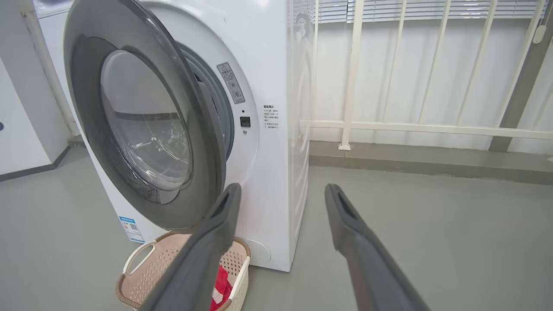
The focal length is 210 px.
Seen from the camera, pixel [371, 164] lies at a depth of 1.26 m.
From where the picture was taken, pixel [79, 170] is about 1.45 m away.
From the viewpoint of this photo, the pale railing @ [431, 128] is 1.21 m away.
